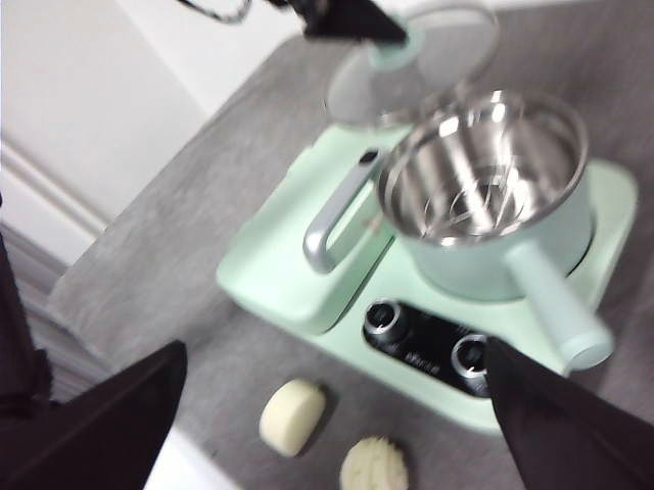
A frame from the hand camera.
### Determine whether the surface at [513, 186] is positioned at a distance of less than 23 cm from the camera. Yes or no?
no

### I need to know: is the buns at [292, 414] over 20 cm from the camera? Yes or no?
yes

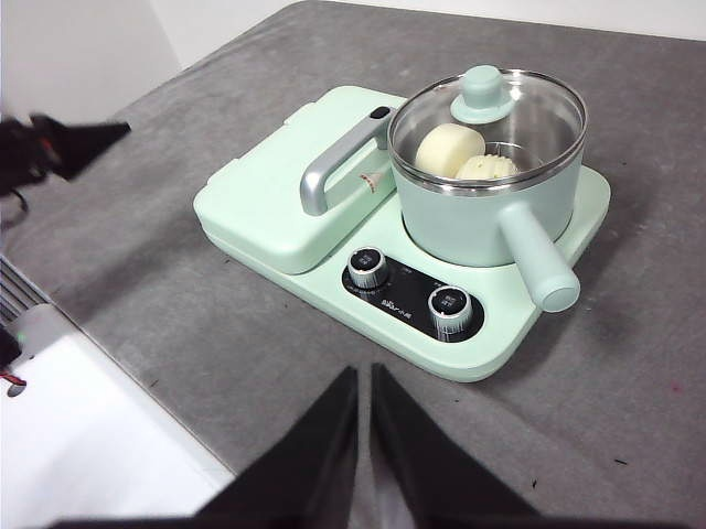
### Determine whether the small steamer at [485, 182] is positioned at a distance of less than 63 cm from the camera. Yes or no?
yes

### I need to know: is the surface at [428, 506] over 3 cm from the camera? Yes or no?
yes

